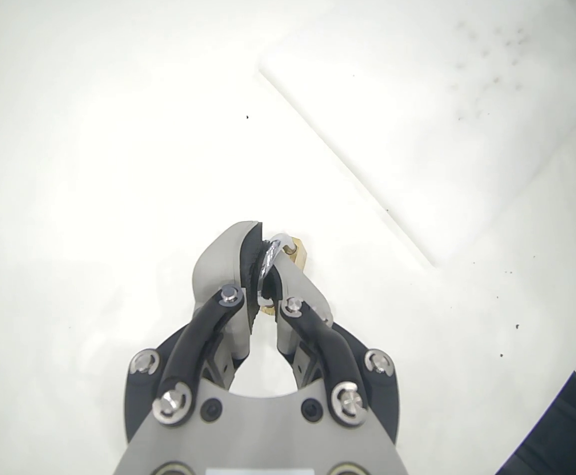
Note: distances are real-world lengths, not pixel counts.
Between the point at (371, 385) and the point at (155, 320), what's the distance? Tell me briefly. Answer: Best guess: 144 millimeters.
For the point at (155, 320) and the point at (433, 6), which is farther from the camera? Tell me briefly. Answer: The point at (433, 6), it's more distant.
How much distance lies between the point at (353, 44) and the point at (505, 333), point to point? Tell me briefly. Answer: Best guess: 253 millimeters.
